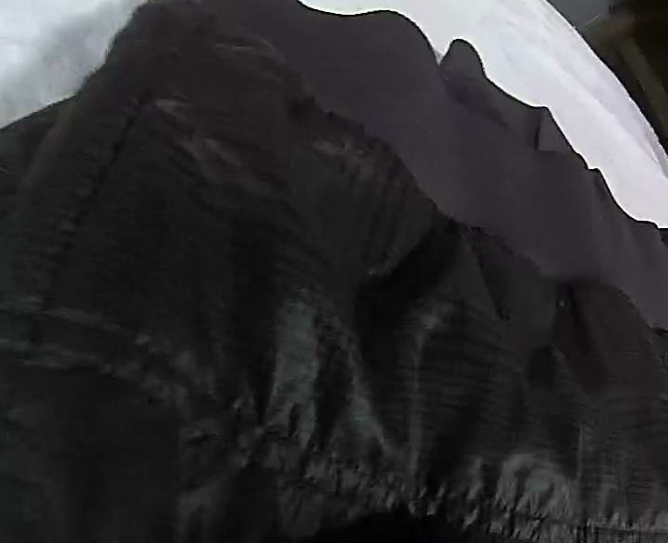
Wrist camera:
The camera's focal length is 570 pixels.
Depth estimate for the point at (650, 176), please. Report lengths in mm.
~606 mm

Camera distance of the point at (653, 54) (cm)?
~99.7 cm

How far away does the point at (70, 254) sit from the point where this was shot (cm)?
~8.8 cm

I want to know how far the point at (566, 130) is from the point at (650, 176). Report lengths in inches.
~10.1 in

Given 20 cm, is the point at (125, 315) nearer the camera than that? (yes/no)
yes

